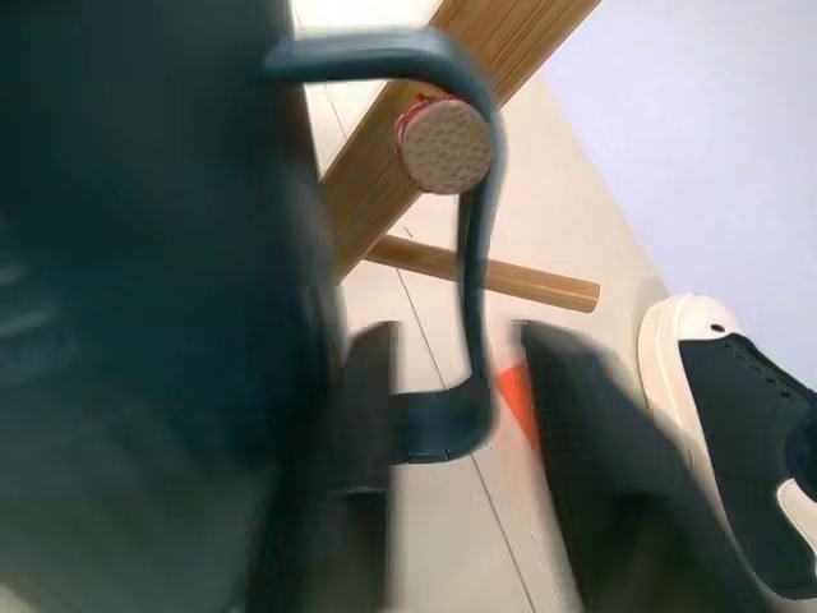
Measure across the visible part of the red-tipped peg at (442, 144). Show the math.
True size ≈ 1.2 cm
Edge pixels: (396, 144), (489, 144)
Size in pixels = 489 - 396 = 93 px
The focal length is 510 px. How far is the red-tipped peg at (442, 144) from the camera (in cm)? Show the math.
Depth = focal length · true size / size in pixels = 510 · 1.2 / 93 = 6.6 cm
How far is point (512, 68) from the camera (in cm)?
11.4
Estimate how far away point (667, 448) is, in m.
0.063
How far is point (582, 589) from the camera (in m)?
0.067
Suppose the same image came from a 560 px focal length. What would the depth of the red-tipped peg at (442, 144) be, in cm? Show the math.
Depth = focal length · true size / size in pixels = 560 · 1.2 / 93 = 7.2 cm
